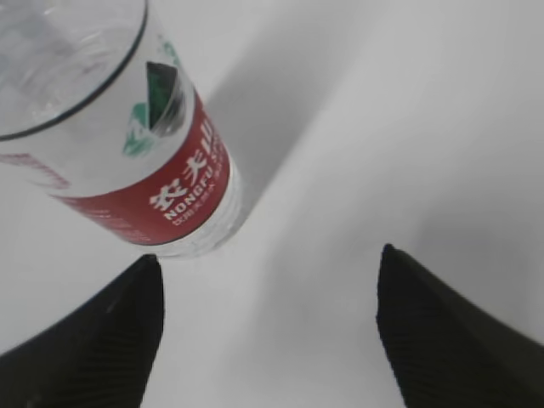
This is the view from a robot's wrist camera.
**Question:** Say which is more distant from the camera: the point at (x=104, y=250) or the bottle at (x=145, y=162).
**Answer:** the point at (x=104, y=250)

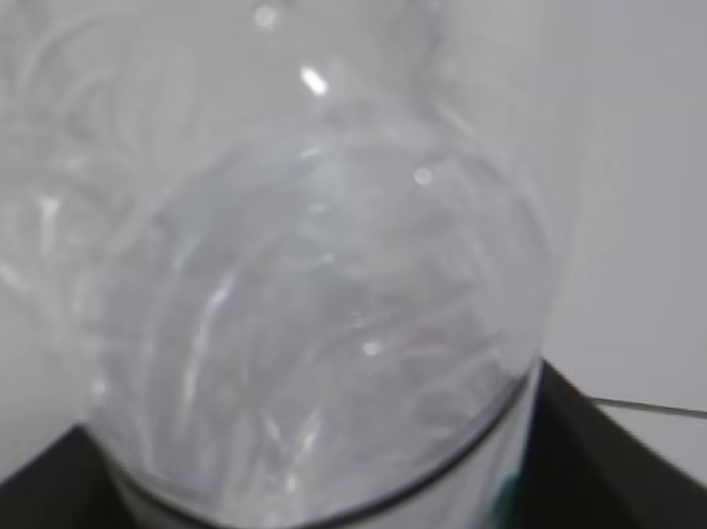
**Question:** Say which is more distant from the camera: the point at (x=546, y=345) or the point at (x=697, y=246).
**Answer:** the point at (x=546, y=345)

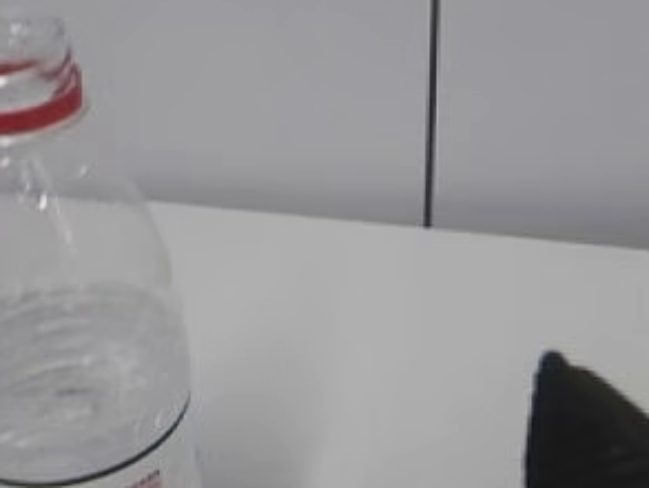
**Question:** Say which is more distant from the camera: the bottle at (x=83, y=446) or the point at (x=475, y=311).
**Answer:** the point at (x=475, y=311)

